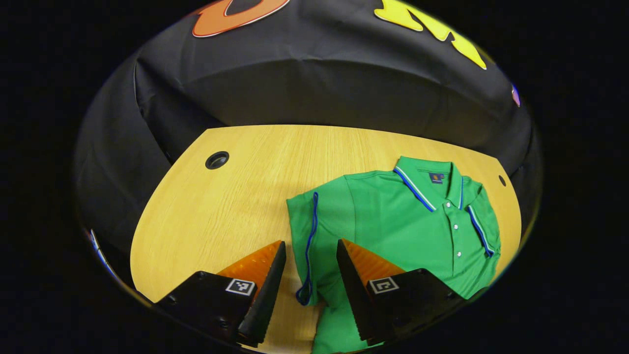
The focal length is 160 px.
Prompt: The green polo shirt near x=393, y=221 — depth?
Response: around 17.6 cm

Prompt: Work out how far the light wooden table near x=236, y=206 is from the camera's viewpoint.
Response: around 19.7 cm

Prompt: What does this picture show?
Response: A wide-angle view from a gripper with two black and orange fingers shows a green polo shirt with blue and white trim lying on a light wooden table, with black fabric bearing colourful letters behind it.

